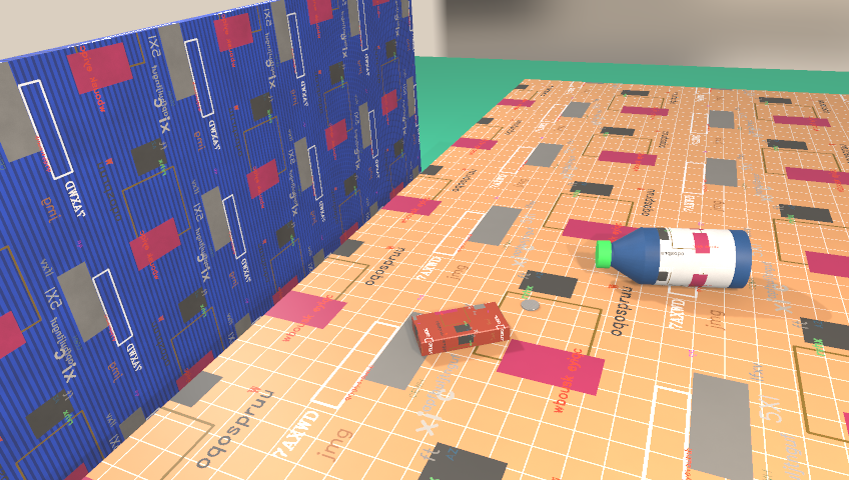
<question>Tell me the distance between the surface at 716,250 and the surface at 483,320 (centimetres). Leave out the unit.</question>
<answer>24.6</answer>
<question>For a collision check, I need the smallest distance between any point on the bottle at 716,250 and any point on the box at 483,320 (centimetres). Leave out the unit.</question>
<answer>12.3</answer>
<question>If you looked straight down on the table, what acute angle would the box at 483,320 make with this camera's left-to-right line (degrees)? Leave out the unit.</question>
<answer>13</answer>
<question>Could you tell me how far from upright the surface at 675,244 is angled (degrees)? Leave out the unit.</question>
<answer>55</answer>
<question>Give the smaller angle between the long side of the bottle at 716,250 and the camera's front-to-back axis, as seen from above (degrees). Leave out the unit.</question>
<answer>79</answer>
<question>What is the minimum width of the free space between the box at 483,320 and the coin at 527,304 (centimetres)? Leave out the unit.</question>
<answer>3.0</answer>
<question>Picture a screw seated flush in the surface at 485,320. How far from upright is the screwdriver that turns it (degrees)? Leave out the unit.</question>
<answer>0</answer>
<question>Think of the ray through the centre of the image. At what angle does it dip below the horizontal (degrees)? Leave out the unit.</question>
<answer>29</answer>
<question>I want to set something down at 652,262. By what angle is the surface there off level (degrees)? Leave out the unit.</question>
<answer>73</answer>
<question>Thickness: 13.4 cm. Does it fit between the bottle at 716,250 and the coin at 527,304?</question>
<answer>No.</answer>
